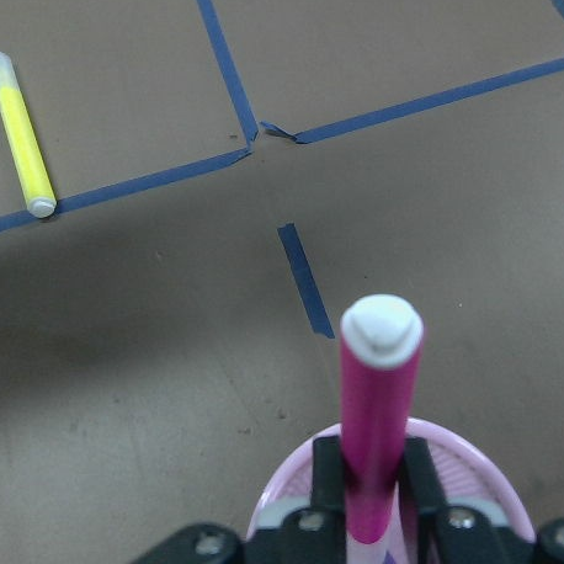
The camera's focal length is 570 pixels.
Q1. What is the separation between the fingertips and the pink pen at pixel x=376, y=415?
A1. 4.8 centimeters

